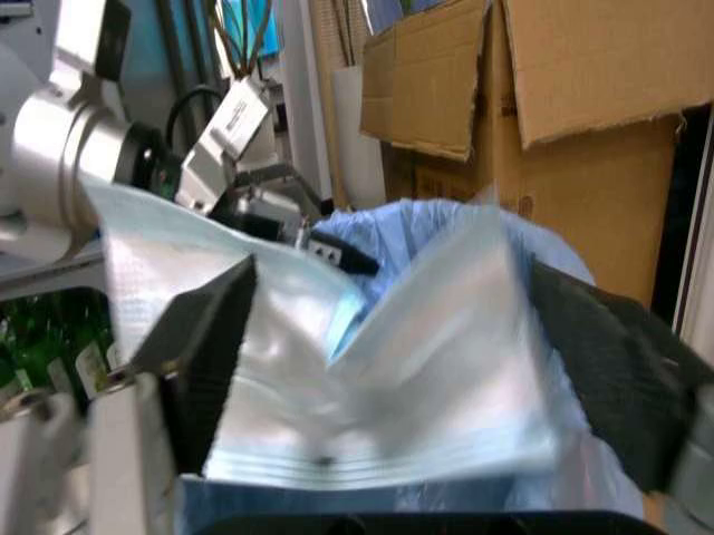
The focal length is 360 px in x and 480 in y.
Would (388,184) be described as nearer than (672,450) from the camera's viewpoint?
No

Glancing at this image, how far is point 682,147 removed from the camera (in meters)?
0.60

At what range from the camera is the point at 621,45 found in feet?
1.62

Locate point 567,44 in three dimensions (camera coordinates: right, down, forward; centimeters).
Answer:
(28.7, -23.0, 48.1)

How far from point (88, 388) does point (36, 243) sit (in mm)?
482

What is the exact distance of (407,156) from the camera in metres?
0.81

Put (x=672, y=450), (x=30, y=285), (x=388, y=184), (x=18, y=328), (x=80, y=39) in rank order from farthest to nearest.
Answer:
(x=388, y=184) > (x=18, y=328) > (x=30, y=285) > (x=80, y=39) > (x=672, y=450)

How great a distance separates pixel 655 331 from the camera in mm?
84

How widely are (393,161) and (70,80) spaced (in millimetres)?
735

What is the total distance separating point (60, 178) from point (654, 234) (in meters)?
0.83

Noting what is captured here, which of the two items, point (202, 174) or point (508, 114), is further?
point (508, 114)

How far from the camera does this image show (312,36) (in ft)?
4.25

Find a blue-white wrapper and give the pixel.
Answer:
(379,379)

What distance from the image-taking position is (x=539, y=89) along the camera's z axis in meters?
0.47

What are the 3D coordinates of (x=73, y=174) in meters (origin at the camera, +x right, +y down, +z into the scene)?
(-0.181, -0.047, 0.231)

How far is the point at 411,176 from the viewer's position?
0.81 metres

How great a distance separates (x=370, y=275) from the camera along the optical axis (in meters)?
0.30

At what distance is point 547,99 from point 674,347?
0.47 meters
